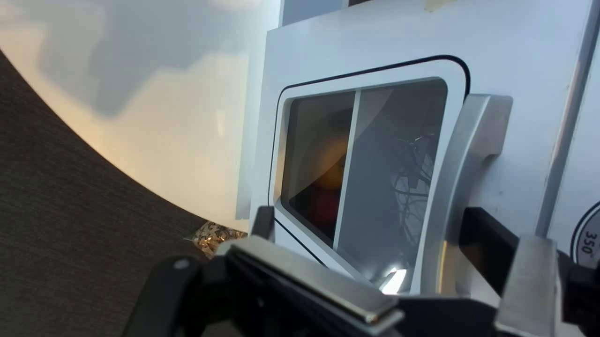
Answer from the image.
### Which one is less deep in the scene, point (32, 34) or point (116, 125)? Reply in plain English.
Of point (32, 34) and point (116, 125), the camera is closer to point (32, 34).

### Is point (91, 85) farther from the camera than point (76, 295)? Write 1 for yes and 0 for no.
0

### Find the distance between point (581, 191) and the camera. Reply in plain English.
Measured from the camera, point (581, 191) is 14.3 centimeters away.

### depth from camera for point (254, 90)
Reply in plain English.
Along the camera's viewing axis, point (254, 90) is 44.0 centimeters out.

